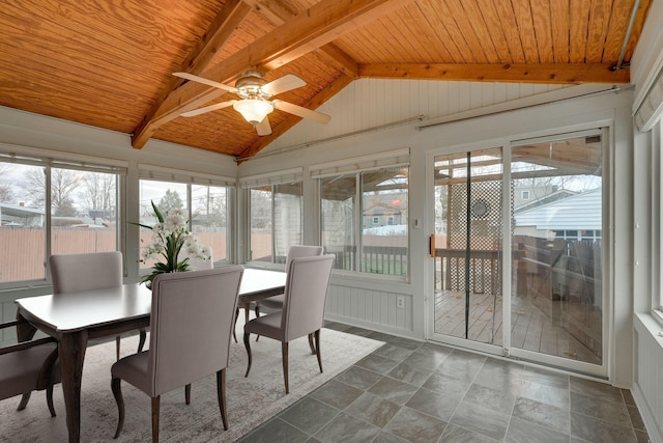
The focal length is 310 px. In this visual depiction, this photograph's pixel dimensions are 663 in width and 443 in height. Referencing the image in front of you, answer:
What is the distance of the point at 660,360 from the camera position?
5.53 feet

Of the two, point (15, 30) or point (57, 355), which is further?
point (15, 30)

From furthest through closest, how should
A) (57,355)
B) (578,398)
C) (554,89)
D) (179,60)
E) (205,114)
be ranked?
1. (205,114)
2. (179,60)
3. (554,89)
4. (578,398)
5. (57,355)

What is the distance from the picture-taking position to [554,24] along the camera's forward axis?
2076 mm

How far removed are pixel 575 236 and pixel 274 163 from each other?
3913 millimetres

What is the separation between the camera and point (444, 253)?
3.33 metres

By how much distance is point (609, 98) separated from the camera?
2432 mm

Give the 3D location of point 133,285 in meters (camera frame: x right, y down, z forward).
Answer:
(-1.74, 0.56, 2.74)

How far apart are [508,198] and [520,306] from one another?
3.33 ft

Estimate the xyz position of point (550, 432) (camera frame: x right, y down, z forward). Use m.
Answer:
(1.32, 1.27, 1.88)

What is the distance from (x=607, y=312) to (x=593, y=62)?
1.97 meters

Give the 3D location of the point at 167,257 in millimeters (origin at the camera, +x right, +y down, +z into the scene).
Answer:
(-1193, 264, 2262)

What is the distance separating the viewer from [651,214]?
2.22 meters

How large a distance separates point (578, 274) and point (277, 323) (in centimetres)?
259

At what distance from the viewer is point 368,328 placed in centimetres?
377

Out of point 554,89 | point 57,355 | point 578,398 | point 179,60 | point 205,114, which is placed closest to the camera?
point 57,355

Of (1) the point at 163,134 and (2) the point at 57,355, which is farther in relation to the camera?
(1) the point at 163,134

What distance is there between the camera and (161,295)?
1.52m

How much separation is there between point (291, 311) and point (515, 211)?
2243 millimetres

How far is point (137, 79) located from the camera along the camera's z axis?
3.33 meters

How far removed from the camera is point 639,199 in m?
2.25

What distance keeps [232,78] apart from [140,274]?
10.2 ft

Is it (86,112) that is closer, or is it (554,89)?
(554,89)
